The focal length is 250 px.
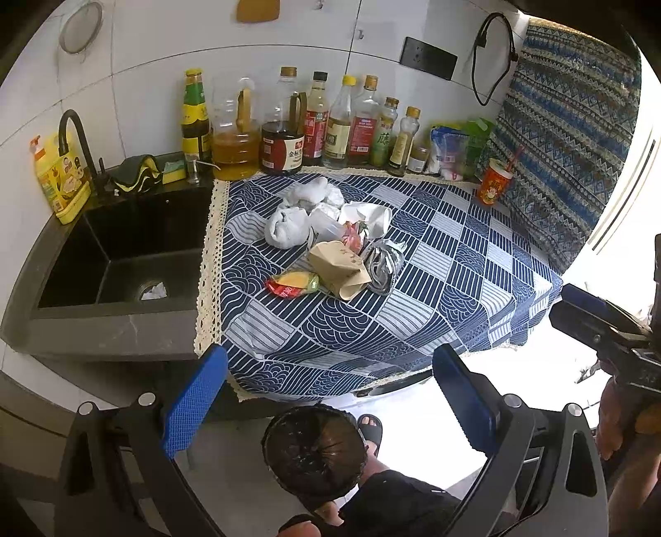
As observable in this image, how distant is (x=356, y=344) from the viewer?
1.149 ft

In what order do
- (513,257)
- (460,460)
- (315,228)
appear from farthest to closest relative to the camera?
(460,460)
(513,257)
(315,228)

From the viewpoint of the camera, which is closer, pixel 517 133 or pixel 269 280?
pixel 269 280

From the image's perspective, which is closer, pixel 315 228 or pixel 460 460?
pixel 315 228

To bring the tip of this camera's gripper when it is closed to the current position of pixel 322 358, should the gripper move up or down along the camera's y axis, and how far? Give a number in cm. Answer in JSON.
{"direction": "down", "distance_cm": 9.0}

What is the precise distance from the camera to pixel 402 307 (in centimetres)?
37.0

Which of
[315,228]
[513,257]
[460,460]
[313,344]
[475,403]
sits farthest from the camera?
[460,460]

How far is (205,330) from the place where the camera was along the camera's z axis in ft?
0.977

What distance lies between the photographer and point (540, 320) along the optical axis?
615mm

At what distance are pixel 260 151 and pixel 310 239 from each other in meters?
0.294

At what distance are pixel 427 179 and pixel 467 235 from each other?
0.242m

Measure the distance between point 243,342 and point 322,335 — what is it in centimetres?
10.1

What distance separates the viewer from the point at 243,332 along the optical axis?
0.302m

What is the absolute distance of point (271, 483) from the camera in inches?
30.22

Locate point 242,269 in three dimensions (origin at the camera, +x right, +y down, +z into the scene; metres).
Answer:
(-0.136, -0.010, 0.374)

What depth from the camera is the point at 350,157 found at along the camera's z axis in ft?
2.060

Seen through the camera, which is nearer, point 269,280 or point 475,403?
point 475,403

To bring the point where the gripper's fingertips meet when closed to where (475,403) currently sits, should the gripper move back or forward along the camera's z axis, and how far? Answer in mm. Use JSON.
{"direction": "back", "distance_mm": 59}

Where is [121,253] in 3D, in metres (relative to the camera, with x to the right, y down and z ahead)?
(-0.594, -0.063, 0.538)

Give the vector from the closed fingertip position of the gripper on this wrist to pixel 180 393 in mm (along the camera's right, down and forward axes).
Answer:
(-51, 5, -61)

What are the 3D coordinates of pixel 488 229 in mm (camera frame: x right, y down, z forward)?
(408, -120, 567)

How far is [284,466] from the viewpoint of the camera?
49.8 centimetres

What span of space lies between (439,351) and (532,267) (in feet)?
2.035

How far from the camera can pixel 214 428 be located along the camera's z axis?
34.00 inches

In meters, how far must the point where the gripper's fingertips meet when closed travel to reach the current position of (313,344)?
0.201

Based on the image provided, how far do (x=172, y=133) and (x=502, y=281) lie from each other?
85.3 centimetres

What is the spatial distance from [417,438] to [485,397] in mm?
1218
